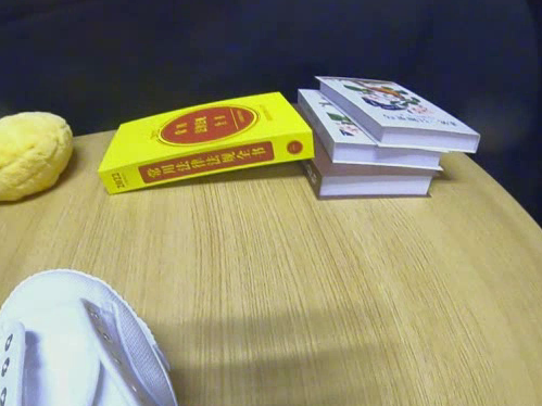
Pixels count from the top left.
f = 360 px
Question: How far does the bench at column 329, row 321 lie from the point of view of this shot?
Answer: approx. 27.0 centimeters

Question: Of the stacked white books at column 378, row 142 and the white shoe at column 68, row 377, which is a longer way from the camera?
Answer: the stacked white books

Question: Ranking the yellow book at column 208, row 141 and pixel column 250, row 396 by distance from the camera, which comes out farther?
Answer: the yellow book at column 208, row 141

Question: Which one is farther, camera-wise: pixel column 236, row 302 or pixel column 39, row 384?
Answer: pixel column 236, row 302

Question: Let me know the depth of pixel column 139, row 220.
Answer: approx. 36.9 centimeters

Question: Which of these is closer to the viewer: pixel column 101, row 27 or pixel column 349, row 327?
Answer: pixel column 349, row 327

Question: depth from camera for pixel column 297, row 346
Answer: approx. 24.8 centimeters

